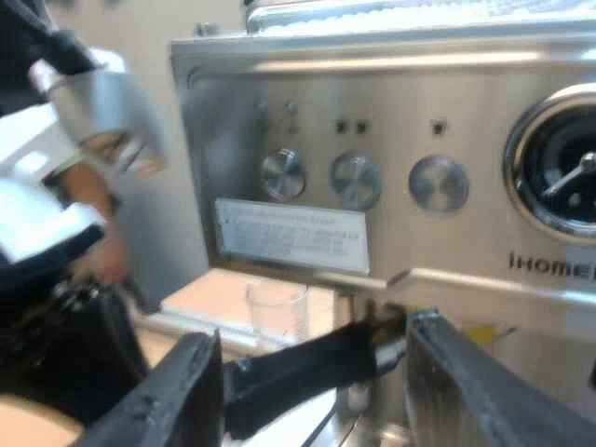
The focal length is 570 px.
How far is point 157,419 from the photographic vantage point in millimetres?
70

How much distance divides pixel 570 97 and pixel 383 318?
0.493 ft

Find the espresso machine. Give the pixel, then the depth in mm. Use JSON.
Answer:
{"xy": [372, 185], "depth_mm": 204}

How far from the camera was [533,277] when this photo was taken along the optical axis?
187 millimetres

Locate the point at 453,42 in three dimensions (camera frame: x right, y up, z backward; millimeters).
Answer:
(44, 58, -173)

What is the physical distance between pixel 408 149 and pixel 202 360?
0.127 metres

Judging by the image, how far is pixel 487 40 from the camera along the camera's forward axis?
0.168 metres

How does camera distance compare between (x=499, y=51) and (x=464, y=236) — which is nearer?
(x=499, y=51)

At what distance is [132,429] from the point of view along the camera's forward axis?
0.222 ft

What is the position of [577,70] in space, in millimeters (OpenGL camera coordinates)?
(75, 46, -160)

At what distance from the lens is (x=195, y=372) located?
0.082m

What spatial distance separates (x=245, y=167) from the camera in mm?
229

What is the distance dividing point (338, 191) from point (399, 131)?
0.034 metres

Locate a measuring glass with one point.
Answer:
(277, 312)

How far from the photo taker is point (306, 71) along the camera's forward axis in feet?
0.655

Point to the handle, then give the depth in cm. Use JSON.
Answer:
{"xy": [298, 372], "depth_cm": 26.1}

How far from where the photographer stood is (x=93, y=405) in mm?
220

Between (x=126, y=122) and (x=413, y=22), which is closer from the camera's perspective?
(x=413, y=22)

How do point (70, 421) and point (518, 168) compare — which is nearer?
point (518, 168)

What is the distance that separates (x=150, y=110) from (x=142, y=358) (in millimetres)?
102
